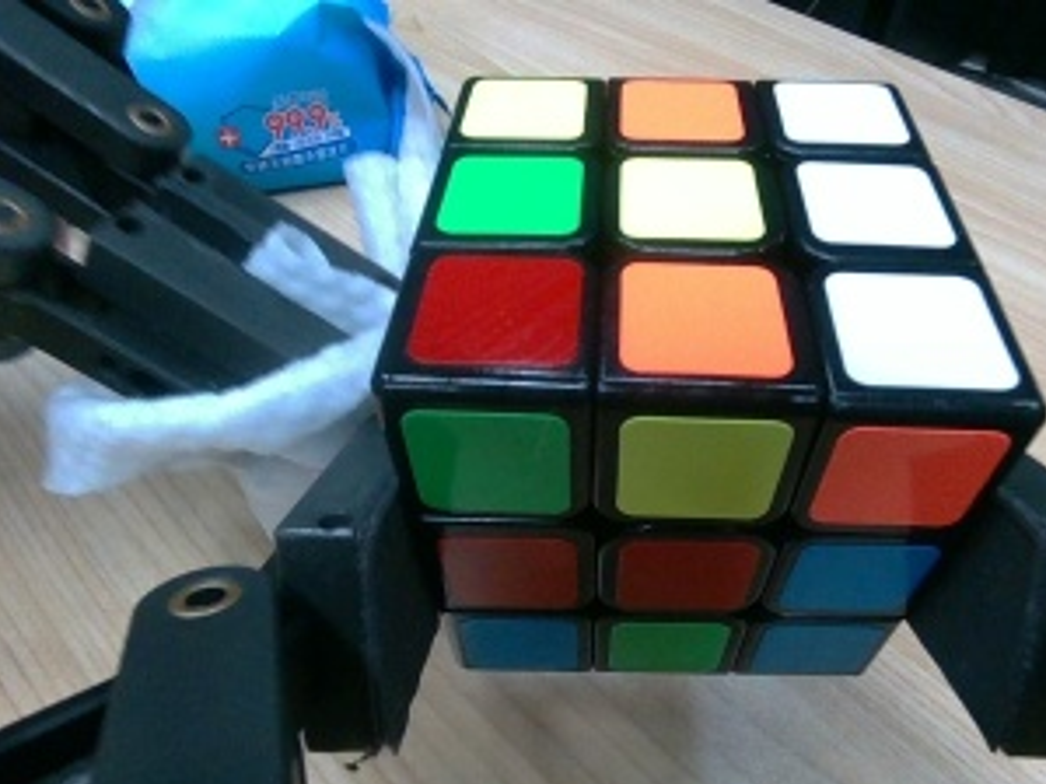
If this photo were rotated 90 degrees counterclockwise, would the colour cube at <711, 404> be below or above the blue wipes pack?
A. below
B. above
B.
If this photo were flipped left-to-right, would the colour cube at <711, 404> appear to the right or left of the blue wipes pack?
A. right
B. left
B.
